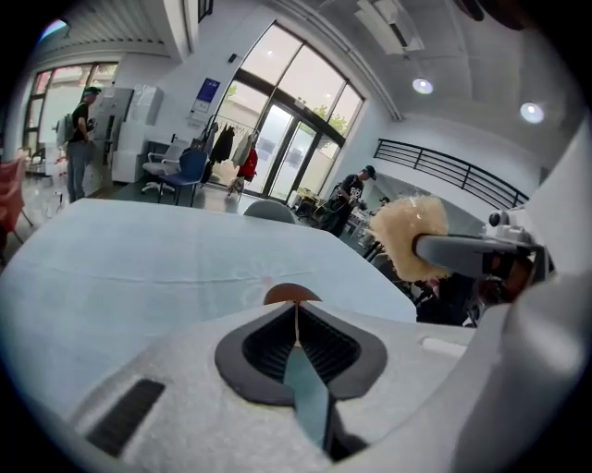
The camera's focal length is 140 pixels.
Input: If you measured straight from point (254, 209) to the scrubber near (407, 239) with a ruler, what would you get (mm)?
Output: 570
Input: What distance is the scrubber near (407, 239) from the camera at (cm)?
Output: 11.8
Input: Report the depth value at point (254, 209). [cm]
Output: 59.5
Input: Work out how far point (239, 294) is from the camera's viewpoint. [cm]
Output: 23.9
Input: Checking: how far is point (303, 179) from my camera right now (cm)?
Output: 405.3
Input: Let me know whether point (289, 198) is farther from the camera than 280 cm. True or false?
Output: true
